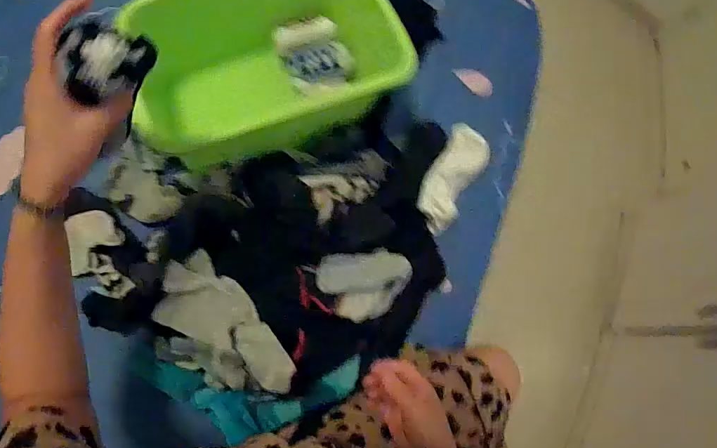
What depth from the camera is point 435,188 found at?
0.619 metres

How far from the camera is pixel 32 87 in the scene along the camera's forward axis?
229 mm

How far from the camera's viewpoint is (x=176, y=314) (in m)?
0.480

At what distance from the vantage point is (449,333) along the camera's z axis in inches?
24.81

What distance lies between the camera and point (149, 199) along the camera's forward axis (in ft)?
1.871

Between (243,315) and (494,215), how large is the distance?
0.424 meters

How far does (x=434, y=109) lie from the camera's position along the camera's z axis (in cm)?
68.5

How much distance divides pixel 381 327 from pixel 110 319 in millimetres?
378

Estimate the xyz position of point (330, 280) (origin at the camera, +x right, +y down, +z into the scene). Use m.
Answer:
(-0.034, 0.068, 0.518)

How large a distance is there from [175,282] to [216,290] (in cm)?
4.9

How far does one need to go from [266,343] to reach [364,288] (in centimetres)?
13.8

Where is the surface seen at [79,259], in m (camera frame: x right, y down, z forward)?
(-0.391, 0.049, 0.517)

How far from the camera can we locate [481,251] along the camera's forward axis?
0.661m

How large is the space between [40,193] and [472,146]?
0.572 meters

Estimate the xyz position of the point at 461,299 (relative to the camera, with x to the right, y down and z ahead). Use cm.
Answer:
(15.7, 11.3, 63.8)

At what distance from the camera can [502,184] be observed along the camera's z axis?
0.695 m

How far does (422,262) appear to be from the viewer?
61.2cm
